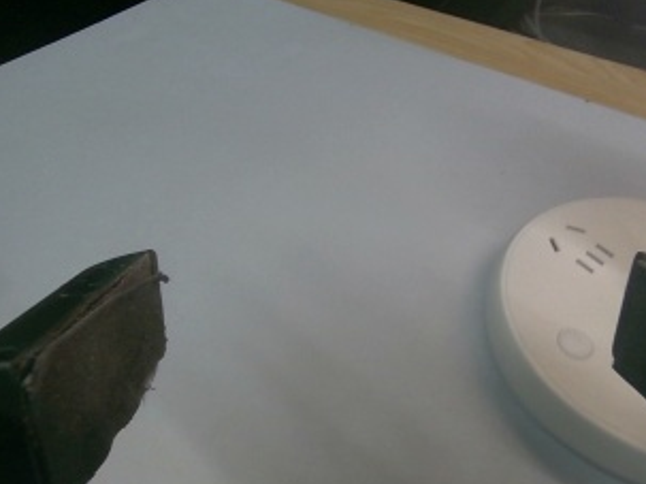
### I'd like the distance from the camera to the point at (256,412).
It's about 184 mm away.

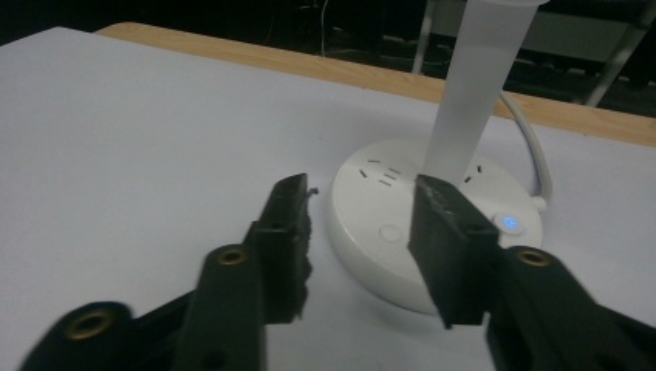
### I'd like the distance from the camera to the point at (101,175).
It's about 234 mm away.

